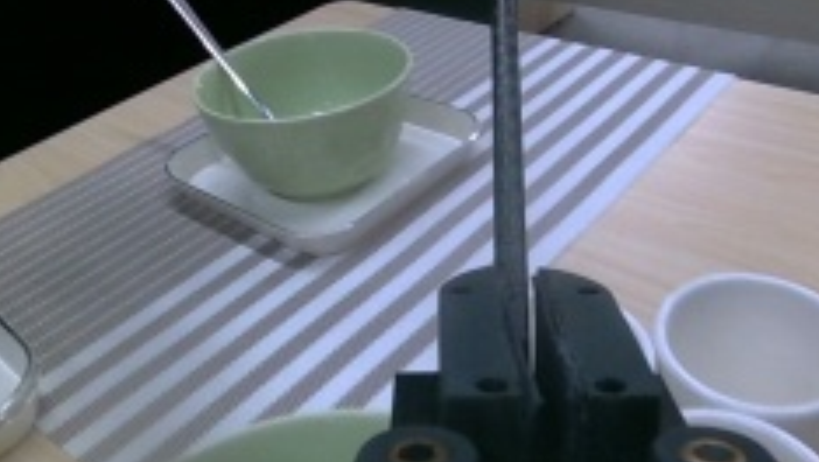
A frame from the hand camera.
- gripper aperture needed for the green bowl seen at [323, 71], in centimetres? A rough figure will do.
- It's about 10 centimetres across.
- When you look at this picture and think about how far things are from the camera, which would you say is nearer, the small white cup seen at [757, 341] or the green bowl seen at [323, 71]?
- That's the small white cup.
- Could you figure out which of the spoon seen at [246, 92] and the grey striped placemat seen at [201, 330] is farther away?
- I'd go with the spoon.
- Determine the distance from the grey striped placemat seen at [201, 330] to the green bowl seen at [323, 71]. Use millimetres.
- Estimated: 192 millimetres.
